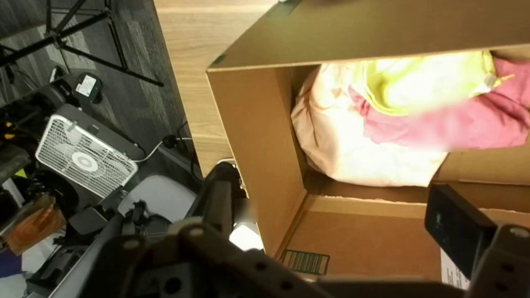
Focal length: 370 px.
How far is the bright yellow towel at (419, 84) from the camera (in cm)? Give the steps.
Actual span ≈ 18.5 cm
Endpoints: (356, 90), (497, 78)
Span in pixels = √((497 - 356)² + (90 - 78)²) = 142 px
Depth = focal length × actual span / span in pixels = 370 × 18.5 / 142 = 48.2 cm
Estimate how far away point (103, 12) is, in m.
1.539
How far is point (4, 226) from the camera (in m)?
2.438
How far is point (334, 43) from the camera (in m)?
0.386
